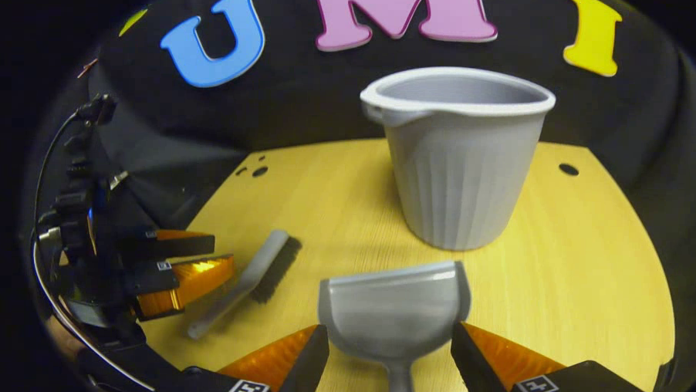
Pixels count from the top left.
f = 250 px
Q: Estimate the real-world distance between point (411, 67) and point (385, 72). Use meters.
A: Approx. 0.055 meters.
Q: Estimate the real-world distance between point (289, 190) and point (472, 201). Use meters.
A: Approx. 0.436 meters.
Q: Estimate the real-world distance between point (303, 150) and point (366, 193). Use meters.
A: Approx. 0.328 meters.
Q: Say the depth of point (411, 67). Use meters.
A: Approx. 0.426 meters.
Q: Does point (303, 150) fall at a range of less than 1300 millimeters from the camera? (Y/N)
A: Y.
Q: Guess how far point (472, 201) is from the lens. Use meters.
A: Approx. 0.257 meters.
